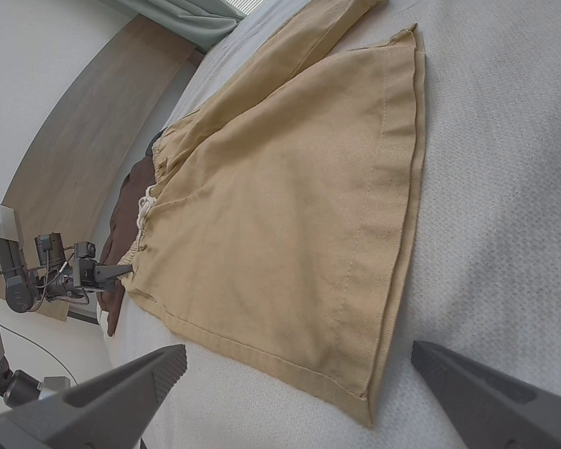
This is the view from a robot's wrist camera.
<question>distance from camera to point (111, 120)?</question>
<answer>89.4 centimetres</answer>
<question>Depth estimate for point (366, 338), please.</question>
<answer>9.2 centimetres</answer>
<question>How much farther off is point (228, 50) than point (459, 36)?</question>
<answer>57.3 centimetres</answer>
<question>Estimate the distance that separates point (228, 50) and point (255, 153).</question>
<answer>69.3 centimetres</answer>
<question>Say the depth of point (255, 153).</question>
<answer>21.2 centimetres</answer>
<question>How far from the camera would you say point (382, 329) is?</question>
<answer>8.9 centimetres</answer>
